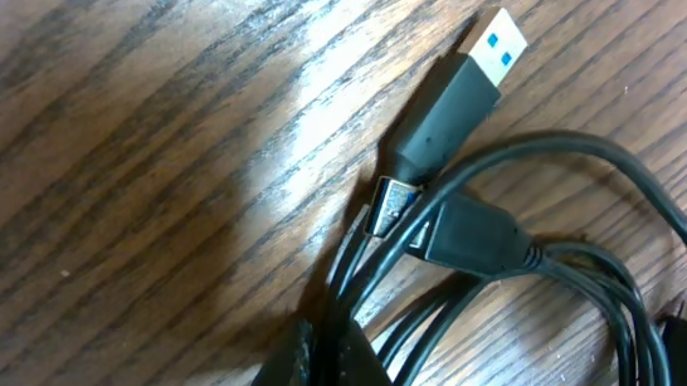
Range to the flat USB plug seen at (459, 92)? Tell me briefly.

Somewhere near 88 millimetres.

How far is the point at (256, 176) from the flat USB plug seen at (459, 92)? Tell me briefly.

About 47 millimetres.

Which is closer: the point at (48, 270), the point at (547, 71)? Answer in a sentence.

The closer one is the point at (48, 270).

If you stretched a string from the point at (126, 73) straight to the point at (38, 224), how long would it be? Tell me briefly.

Just about 32 millimetres.

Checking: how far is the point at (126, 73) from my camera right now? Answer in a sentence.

The depth is 70 millimetres.

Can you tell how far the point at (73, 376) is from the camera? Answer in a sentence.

It's about 81 millimetres away.

